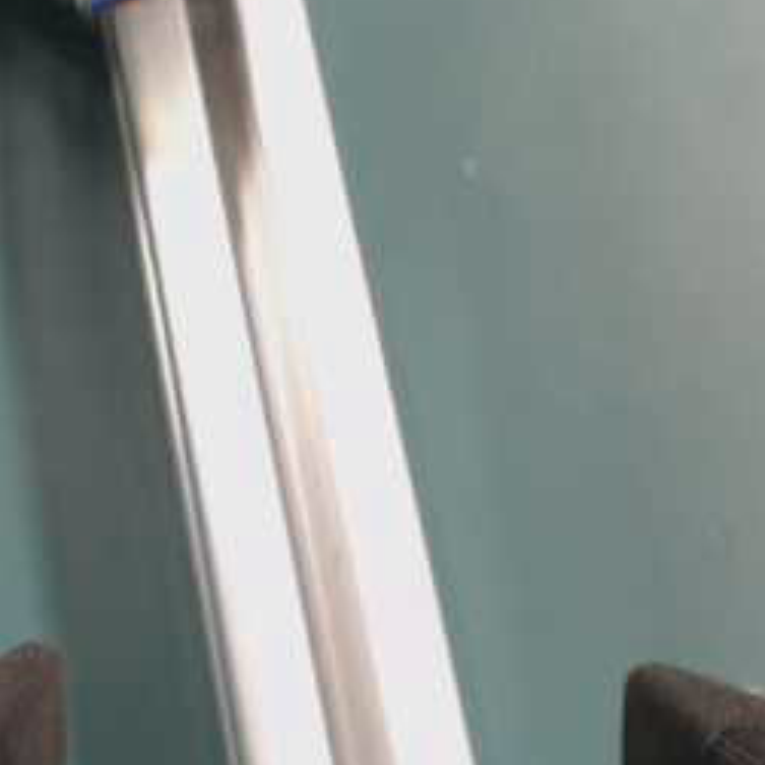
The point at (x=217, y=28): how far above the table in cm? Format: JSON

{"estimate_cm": 2.5}

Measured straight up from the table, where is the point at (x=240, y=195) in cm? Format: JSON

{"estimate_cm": 2.5}

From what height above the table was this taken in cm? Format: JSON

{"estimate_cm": 26.1}

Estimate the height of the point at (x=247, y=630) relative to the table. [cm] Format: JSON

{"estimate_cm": 2.8}

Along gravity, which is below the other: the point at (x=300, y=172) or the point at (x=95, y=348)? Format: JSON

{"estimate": "point at (x=95, y=348)"}

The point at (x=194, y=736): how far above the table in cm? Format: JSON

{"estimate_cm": 0.0}

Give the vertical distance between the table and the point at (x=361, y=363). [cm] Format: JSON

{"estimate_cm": 2.8}

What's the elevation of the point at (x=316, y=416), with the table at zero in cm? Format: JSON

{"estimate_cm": 2.8}

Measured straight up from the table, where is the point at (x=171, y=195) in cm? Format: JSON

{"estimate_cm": 2.7}

